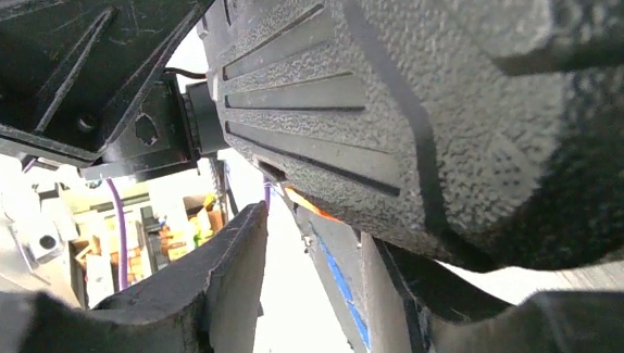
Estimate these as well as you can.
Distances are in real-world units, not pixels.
The estimated distance from the spot at (231, 176) to the spot at (196, 297) is 698 mm.
From the lens, the spot at (303, 319) is about 495 mm away.
Of the spot at (231, 176) and the spot at (246, 88), the camera is farther from the spot at (231, 176).
The segment joining the spot at (281, 88) and the spot at (303, 319) has a length of 403 mm.
From the spot at (246, 88) to the spot at (225, 315) it is 96 mm.
The distance from the camera to the spot at (196, 297) is 76 mm.
Looking through the camera, the spot at (225, 315) is about 85 mm away.
Taking the spot at (281, 88) as the reference, the spot at (67, 98) is farther away by 33 mm.
